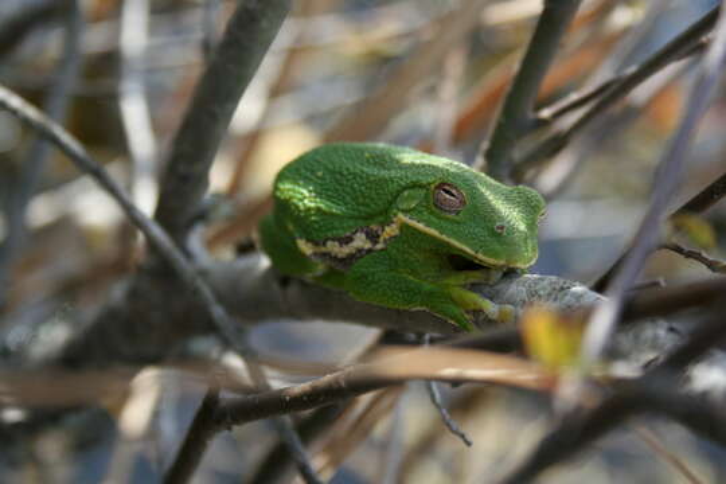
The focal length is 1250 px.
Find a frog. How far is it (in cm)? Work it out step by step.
Location: (399, 229)
Opposite edges: (273, 207), (537, 250)
Apparent span = √((537 − 273)² + (250 − 207)²) = 267 px
Physical span ≈ 3.8 cm
Distance from the camera = focal length × physical span ÷ apparent span = 1250 × 3.8 ÷ 267 = 17.8 cm
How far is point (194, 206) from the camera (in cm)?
19.8
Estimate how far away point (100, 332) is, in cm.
23.3
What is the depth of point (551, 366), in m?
0.103
